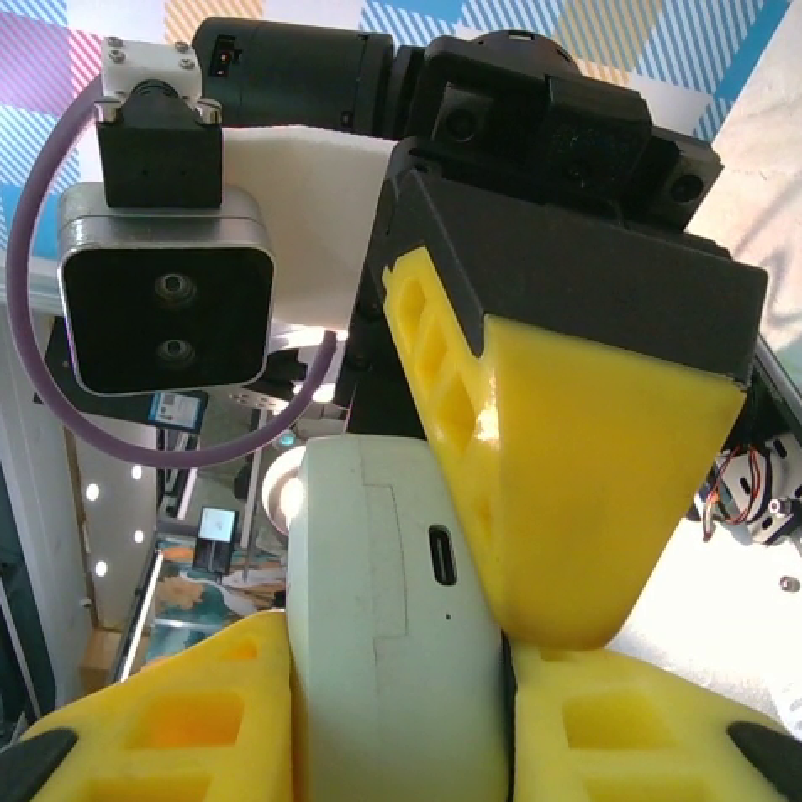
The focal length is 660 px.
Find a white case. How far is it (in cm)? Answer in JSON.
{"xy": [394, 648], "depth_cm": 7.5}
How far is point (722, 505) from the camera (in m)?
0.493
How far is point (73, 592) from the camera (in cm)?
541.5
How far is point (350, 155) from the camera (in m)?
0.141
